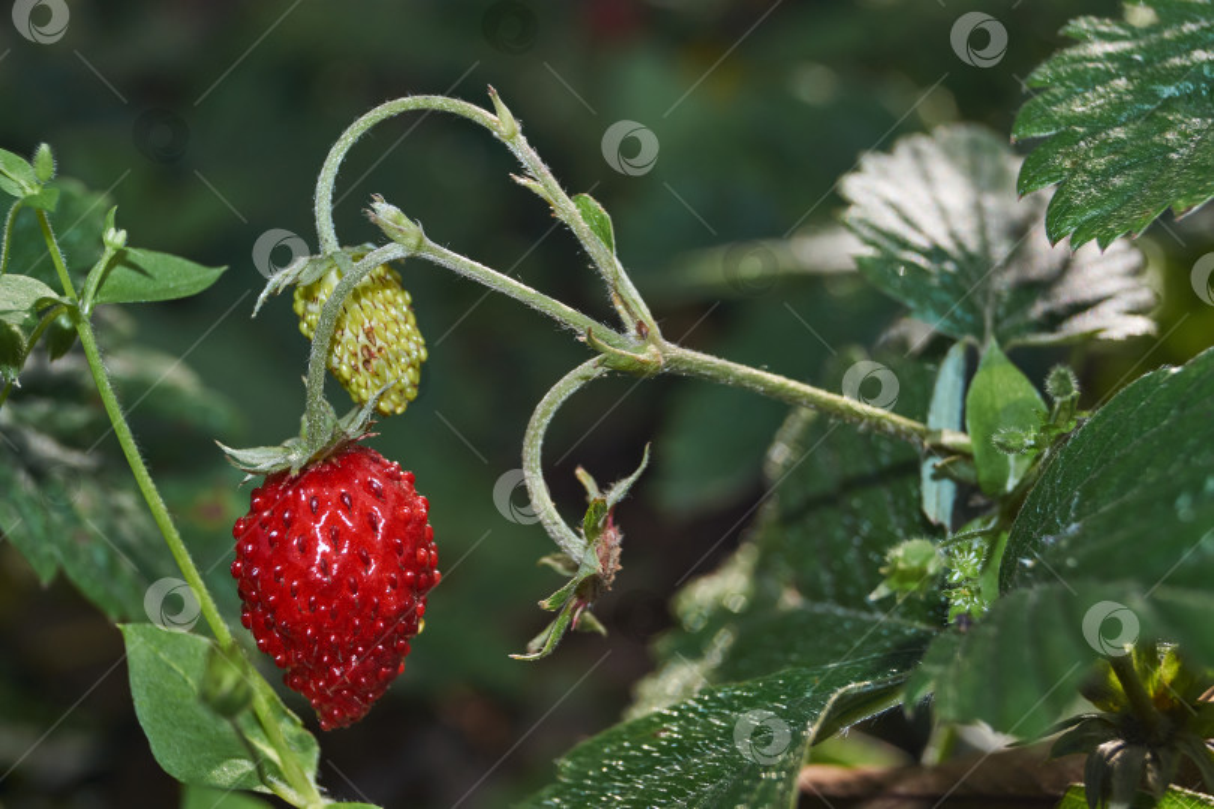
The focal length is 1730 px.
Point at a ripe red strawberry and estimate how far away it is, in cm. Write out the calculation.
Position in the image: (337, 576)
Endpoints: (328, 728), (340, 450)
Span in pixels = sqrt((340 - 328)^2 + (728 - 450)^2) = 278 px
True span ≈ 1.8 cm
Distance = focal length * true span / span in pixels = 1730 * 1.8 / 278 = 11.2 cm
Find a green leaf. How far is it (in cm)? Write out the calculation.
Position in the image: (985, 246)
Endpoints: (850, 174), (1147, 333)
Span in pixels = sqrt((1147 - 850)^2 + (333 - 174)^2) = 337 px
True span ≈ 2.8 cm
Distance = focal length * true span / span in pixels = 1730 * 2.8 / 337 = 14.4 cm
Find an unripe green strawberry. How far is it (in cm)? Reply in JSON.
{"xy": [369, 336], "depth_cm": 10.7}
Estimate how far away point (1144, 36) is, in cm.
12.0
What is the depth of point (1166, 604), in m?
0.084
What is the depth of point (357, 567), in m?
0.108
